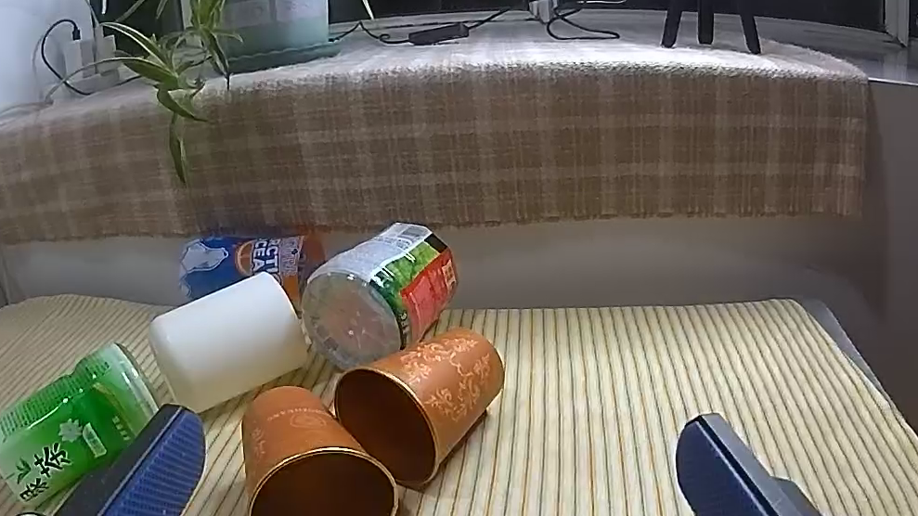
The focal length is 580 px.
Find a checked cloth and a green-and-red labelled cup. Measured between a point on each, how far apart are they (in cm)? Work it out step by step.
Checked cloth: at (432, 145), depth ≈ 45.0 cm
Green-and-red labelled cup: at (380, 296), depth ≈ 36.1 cm
Difference in the image plane ≈ 11.5 cm
Depth difference = 45.0 - 36.1 = 8.9 cm
Straight-line distance = sqrt(difference in the image plane^2 + depth difference^2) = sqrt(11.5^2 + 8.9^2) = 14.5 cm
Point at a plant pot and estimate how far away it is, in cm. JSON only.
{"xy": [272, 6], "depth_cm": 54.0}
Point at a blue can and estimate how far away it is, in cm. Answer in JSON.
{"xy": [246, 257], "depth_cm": 46.6}
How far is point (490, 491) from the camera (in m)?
0.294
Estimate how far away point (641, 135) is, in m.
0.427
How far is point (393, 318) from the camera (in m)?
0.363
